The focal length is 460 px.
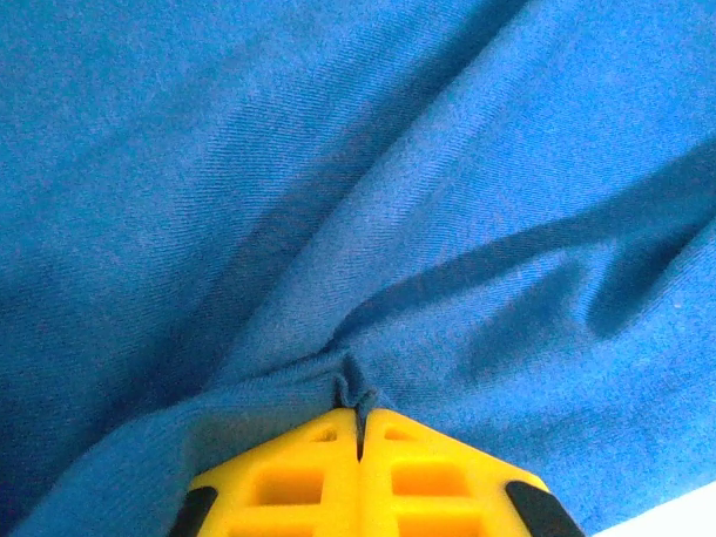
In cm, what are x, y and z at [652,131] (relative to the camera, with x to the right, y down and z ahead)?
(8.6, -4.0, 13.4)

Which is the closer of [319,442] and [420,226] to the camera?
[319,442]

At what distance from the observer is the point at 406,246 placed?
0.359ft

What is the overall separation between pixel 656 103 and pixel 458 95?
0.069 metres

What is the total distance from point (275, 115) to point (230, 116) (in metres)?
0.010

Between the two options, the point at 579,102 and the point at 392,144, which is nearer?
the point at 392,144

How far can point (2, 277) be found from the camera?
86 millimetres

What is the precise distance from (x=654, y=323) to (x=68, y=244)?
5.55 inches

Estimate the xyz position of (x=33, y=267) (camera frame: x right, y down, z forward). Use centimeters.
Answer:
(-6.3, 0.0, 8.8)

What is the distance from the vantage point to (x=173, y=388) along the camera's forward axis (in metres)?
0.095

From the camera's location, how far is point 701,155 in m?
0.135

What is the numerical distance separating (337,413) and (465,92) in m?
0.079

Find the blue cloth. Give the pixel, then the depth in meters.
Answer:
(357, 387), 0.101 meters

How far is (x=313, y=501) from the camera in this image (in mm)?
71

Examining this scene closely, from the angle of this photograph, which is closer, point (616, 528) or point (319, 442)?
point (319, 442)

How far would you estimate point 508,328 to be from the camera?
115 mm

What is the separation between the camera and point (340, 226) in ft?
0.335

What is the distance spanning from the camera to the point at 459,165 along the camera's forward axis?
0.372ft
